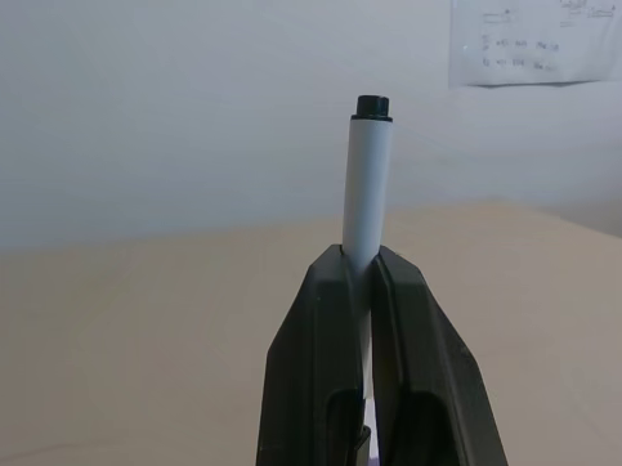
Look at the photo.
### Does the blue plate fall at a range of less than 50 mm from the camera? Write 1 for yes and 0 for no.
not in frame

### how far away is the marker at (x=367, y=177) from the spot at (x=57, y=328)
Measure in mm. Just the number.
561

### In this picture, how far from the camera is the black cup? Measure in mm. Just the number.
not in this picture

### how far away is the spot at (x=155, y=142) from the camera in this shot
Measure in mm. Just the number.
948

### I'm trying to tell which is farther from the camera, the spot at (x=227, y=192) or the spot at (x=595, y=294).
spot at (x=227, y=192)

